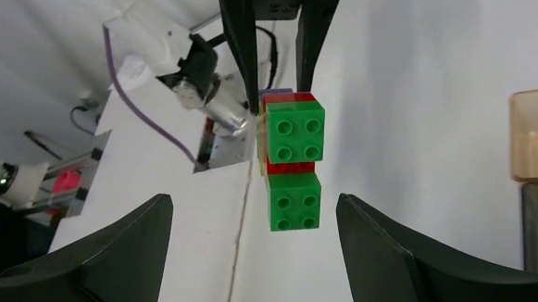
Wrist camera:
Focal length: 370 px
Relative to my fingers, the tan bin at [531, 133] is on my right.
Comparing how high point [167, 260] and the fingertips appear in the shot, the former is lower.
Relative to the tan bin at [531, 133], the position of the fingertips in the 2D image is lower.
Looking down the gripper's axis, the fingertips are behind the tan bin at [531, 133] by 15.1 centimeters.
